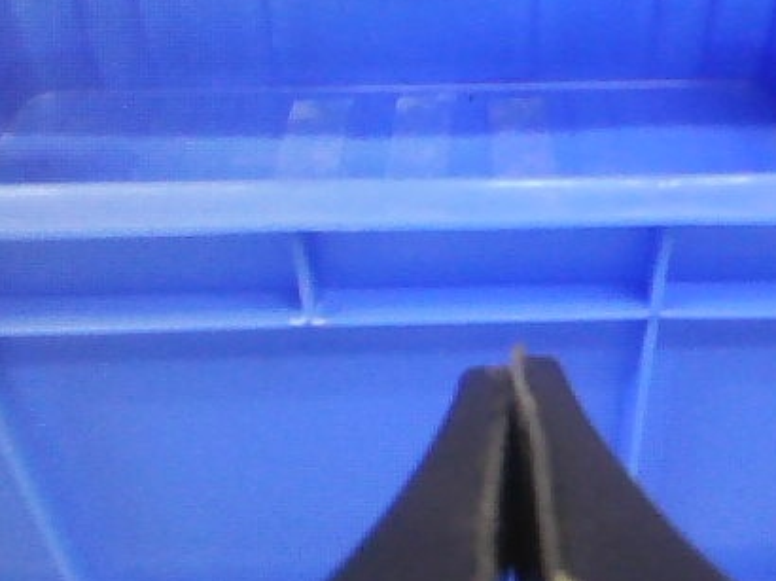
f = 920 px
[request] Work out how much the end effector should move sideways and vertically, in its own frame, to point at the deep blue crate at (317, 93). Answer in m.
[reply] You'd move 0.093 m left and 0.056 m down.
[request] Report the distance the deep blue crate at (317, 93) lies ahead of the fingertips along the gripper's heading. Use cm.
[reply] Approx. 36.5 cm.
